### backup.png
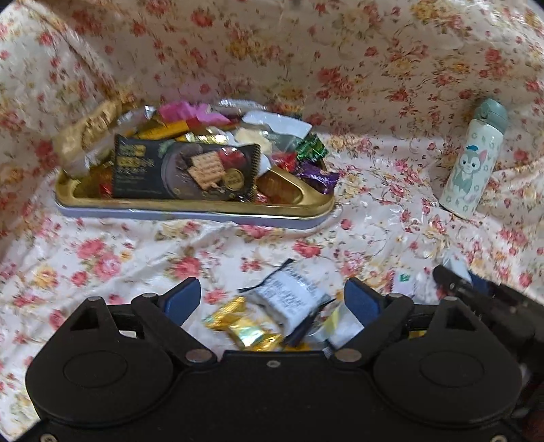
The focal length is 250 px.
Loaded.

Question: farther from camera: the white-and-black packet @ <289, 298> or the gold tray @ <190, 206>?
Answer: Of the white-and-black packet @ <289, 298> and the gold tray @ <190, 206>, the more remote from the camera is the gold tray.

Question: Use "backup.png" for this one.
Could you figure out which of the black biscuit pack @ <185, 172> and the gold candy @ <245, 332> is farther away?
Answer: Seen from the camera, of the black biscuit pack @ <185, 172> and the gold candy @ <245, 332> the further one is the black biscuit pack.

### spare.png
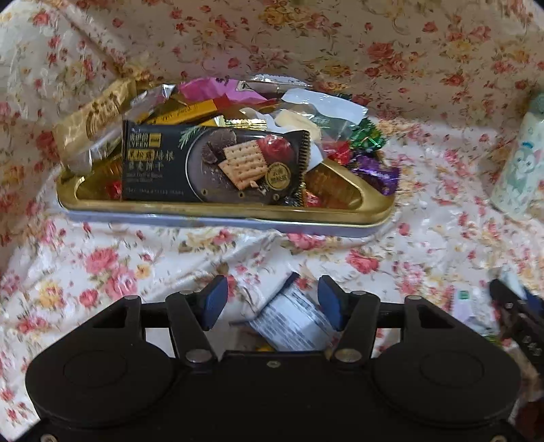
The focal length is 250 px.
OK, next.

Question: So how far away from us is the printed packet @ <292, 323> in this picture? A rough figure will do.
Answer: The z-distance from the camera to the printed packet @ <292, 323> is 0.16 m.

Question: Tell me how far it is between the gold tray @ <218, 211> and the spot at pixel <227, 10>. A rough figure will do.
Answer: As the crow flies, the gold tray @ <218, 211> to the spot at pixel <227, 10> is 0.21 m.

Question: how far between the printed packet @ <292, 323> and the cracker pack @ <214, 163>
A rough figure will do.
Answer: distance from the printed packet @ <292, 323> to the cracker pack @ <214, 163> is roughly 0.12 m

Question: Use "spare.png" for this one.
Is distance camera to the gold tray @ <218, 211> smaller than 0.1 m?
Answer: no

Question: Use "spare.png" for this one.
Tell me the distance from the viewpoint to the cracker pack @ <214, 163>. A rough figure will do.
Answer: The cracker pack @ <214, 163> appears at a camera distance of 0.16 m.

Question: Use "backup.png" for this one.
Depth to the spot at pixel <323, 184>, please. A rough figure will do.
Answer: Seen from the camera, the spot at pixel <323, 184> lies at a depth of 0.24 m.

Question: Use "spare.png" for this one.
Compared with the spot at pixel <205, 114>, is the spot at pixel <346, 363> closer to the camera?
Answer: yes

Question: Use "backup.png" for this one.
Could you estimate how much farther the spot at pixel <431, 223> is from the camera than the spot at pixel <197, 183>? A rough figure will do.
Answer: Relative to the camera, the spot at pixel <431, 223> is deeper than the spot at pixel <197, 183> by 0.08 m.

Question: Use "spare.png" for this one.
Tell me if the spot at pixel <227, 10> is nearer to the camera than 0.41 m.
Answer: yes

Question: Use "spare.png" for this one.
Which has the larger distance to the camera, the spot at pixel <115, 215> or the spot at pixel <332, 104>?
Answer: Depth comparison of the spot at pixel <115, 215> and the spot at pixel <332, 104>: the farther is the spot at pixel <332, 104>.

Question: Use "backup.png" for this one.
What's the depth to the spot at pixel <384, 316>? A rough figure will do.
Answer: The spot at pixel <384, 316> sits 0.08 m from the camera.

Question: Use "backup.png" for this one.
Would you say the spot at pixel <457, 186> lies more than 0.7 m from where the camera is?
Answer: no

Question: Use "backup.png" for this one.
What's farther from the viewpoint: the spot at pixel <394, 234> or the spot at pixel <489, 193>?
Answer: From the camera's viewpoint, the farther of the spot at pixel <394, 234> and the spot at pixel <489, 193> is the spot at pixel <489, 193>.

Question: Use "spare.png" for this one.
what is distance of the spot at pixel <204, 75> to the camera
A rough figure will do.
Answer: The depth of the spot at pixel <204, 75> is 0.27 m.

